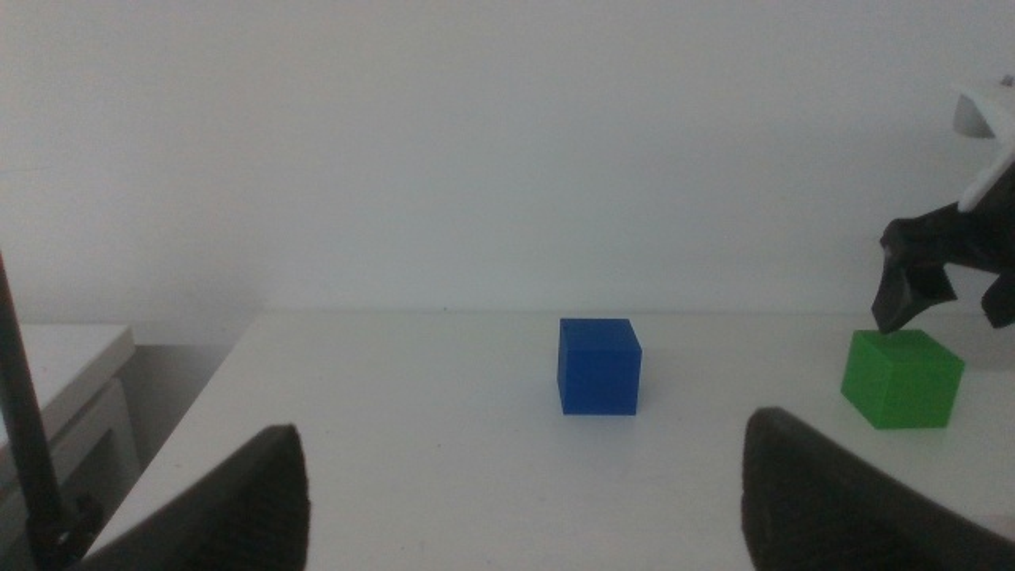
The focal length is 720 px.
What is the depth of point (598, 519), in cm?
40.2
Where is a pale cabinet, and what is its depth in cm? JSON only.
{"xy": [65, 395], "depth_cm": 55.2}
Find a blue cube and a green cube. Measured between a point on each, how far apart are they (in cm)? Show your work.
Blue cube: at (598, 365), depth ≈ 48.3 cm
Green cube: at (901, 378), depth ≈ 46.8 cm
Offset in the image plane ≈ 19.4 cm
Depth offset = 48.3 - 46.8 = 1.5 cm
Total distance = sqrt(offset in the image plane^2 + depth offset^2) = sqrt(19.4^2 + 1.5^2) = 19.5 cm
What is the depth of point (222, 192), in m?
0.62
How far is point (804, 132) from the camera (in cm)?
59.8
